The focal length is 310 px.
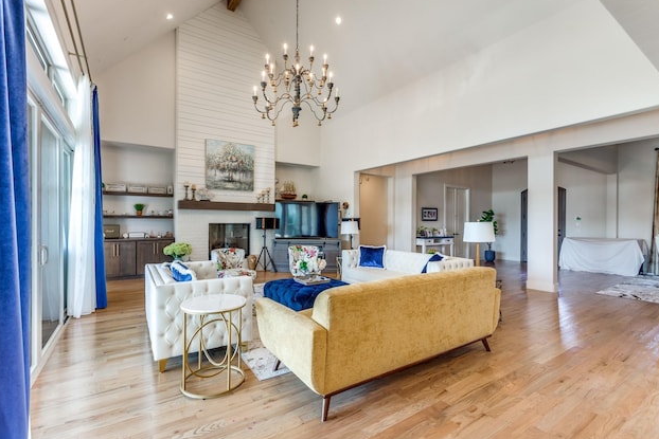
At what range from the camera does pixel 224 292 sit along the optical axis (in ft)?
9.31

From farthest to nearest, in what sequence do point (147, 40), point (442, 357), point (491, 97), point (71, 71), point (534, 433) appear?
point (147, 40) > point (491, 97) > point (71, 71) > point (442, 357) > point (534, 433)

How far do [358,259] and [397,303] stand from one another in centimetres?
343

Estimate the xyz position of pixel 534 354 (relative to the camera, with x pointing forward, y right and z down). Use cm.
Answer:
(292, 191, 126)

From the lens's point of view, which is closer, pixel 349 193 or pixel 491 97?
pixel 491 97

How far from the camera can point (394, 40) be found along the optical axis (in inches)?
225

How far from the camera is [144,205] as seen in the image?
22.6ft

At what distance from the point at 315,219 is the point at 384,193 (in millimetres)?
2293

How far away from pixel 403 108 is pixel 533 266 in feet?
12.7

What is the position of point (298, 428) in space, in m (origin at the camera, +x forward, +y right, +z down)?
(1.90, -0.19, 1.28)

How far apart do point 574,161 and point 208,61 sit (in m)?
8.43

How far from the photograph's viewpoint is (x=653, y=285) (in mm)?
5997

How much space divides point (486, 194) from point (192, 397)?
10.3m

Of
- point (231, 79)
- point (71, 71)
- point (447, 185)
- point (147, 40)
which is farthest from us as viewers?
point (447, 185)

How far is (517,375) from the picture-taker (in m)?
2.55

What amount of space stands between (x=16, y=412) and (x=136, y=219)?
6.73m

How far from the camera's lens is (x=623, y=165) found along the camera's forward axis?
8.04 metres

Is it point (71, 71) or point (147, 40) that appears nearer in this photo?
point (71, 71)

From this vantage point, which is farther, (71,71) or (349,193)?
(349,193)

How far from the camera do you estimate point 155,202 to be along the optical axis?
7.08 metres

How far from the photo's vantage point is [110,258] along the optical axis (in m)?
6.11

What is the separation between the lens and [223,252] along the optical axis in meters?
5.25

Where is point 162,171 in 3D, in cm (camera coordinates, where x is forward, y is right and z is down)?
(719, -387, -111)
